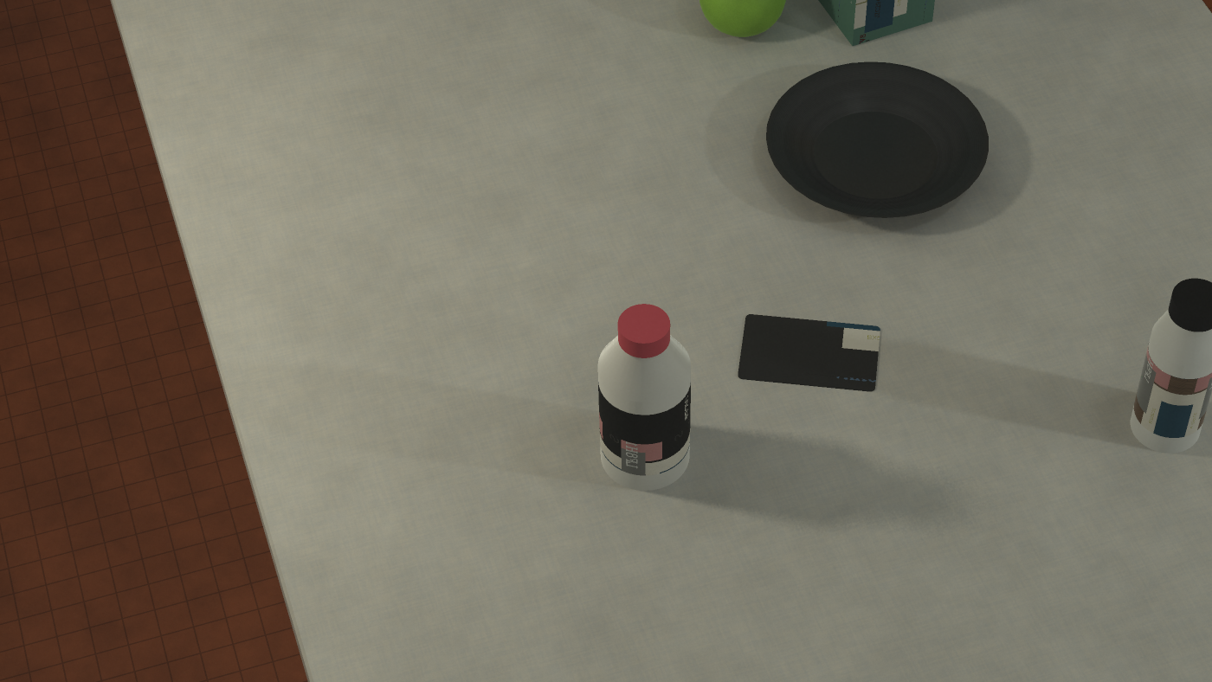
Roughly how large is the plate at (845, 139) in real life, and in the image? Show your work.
True size ≈ 14.9 cm
Opposite edges: (766, 139), (988, 139)
Apparent size = 988 - 766 = 222 px
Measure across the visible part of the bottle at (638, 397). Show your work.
True size ≈ 5.3 cm
Opposite edges: (598, 397), (690, 397)
Apparent size = 690 - 598 = 92 px
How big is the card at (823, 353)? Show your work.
True size ≈ 8.5 cm
Opposite edges: (742, 346), (877, 359)
Apparent size = √((877 - 742)² + (359 - 346)²) = 136 px
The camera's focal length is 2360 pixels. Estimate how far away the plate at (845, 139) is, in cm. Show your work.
Distance = focal length × true size / apparent size = 2360 × 14.9 / 222 = 158.4 cm
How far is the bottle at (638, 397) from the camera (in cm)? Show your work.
Distance = focal length × true size / apparent size = 2360 × 5.3 / 92 = 136.0 cm
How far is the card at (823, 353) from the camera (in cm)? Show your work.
Distance = focal length × true size / apparent size = 2360 × 8.5 / 136 = 147.5 cm
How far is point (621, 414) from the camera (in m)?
1.37
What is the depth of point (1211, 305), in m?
1.35
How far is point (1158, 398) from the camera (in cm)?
140.3
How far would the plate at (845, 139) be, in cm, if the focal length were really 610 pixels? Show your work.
Distance = focal length × true size / apparent size = 610 × 14.9 / 222 = 40.9 cm
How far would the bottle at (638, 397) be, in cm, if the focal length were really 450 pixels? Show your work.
Distance = focal length × true size / apparent size = 450 × 5.3 / 92 = 25.9 cm
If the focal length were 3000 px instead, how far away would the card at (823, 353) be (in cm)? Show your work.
Distance = focal length × true size / apparent size = 3000 × 8.5 / 136 = 187.5 cm
